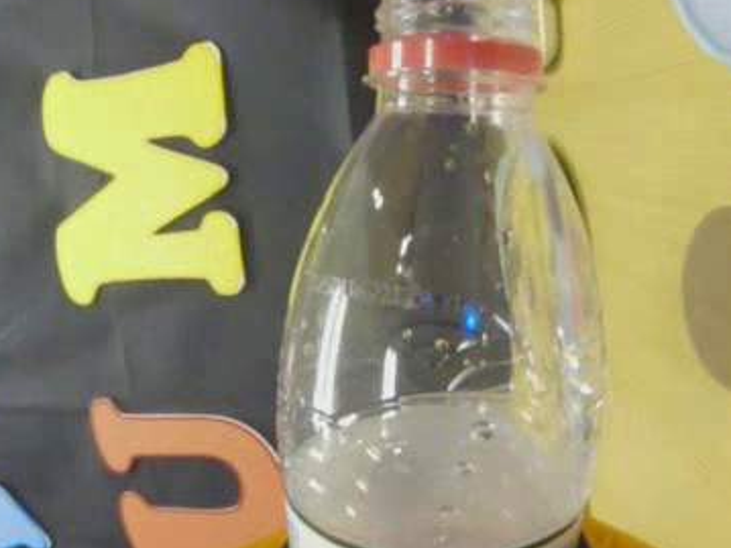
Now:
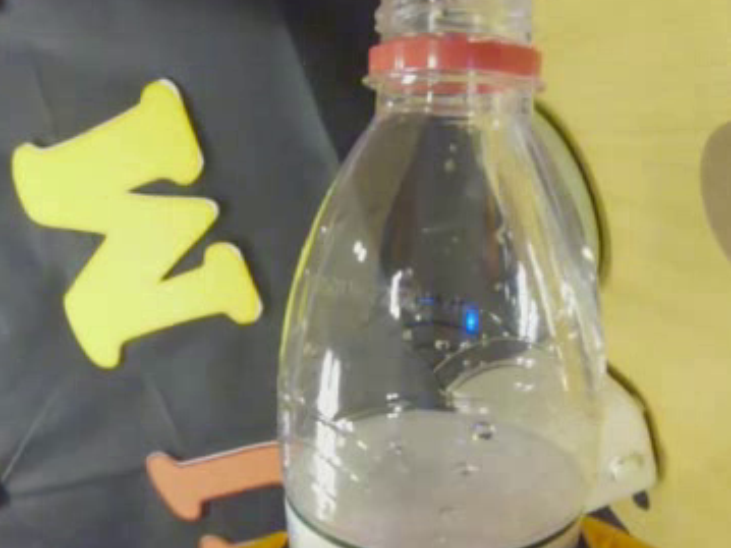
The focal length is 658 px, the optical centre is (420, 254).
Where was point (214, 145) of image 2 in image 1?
[240, 116]
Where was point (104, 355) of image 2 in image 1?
[80, 292]
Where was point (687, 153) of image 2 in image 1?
[678, 230]
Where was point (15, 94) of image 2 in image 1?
[67, 23]
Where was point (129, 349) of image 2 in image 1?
[105, 292]
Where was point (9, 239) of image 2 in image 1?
[21, 158]
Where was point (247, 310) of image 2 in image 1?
[229, 282]
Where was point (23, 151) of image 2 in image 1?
[59, 78]
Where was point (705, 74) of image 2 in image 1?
[716, 150]
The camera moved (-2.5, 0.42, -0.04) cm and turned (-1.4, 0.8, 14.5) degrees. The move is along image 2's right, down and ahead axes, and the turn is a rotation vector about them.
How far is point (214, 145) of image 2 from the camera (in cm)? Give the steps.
Match in image 1: (240, 116)
Lens distortion: too large to triangulate
Depth: about 79.8 cm
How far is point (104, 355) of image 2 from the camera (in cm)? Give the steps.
Match in image 1: (80, 292)
Lens distortion: too large to triangulate
Depth: about 80.7 cm
